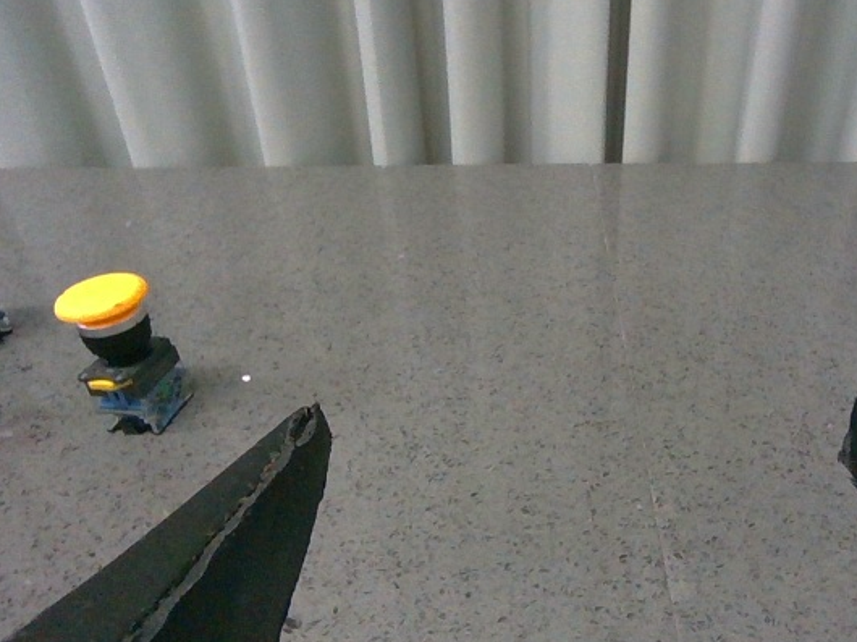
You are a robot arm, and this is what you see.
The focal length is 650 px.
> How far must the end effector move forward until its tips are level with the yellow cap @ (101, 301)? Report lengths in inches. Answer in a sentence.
Counting only the direction the gripper points, the yellow cap @ (101, 301) is ahead of the jaw tips by 6.8 in.
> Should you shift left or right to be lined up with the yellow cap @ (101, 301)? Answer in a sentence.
To bring the tool in line with the yellow cap @ (101, 301), nudge it left.
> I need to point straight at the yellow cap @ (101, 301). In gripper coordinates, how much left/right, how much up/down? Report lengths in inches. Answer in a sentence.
The alignment correction needed for the yellow cap @ (101, 301) in the end effector's frame is 7.8 in left and 3.4 in down.
